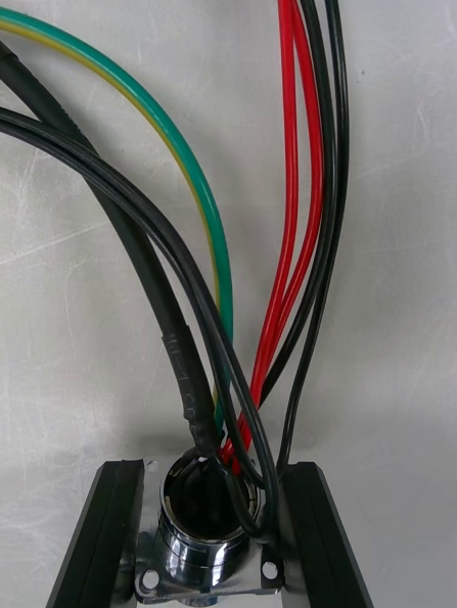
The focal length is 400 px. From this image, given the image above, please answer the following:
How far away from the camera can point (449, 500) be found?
0.375 feet

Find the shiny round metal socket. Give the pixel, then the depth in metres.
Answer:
[206, 550], 0.086 metres

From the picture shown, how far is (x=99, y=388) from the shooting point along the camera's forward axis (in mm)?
95

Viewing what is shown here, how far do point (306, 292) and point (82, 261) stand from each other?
0.049 m

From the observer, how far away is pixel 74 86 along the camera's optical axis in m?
0.075

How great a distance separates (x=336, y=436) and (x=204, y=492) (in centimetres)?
3.6

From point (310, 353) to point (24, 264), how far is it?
2.63 inches

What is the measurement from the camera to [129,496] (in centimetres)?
8.7

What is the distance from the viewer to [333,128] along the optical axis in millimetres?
81

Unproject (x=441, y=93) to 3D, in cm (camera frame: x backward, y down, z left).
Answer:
(-8.0, -4.3, -4.3)

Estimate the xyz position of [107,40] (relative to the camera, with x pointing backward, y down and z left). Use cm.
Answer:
(-7.3, -5.0, 2.3)

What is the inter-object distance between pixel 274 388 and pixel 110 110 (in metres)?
0.072

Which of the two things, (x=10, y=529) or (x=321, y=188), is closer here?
(x=321, y=188)

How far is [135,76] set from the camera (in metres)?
0.075

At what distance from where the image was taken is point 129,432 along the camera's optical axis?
0.099 m

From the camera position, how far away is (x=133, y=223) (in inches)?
3.07

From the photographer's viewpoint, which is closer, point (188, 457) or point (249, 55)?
point (249, 55)
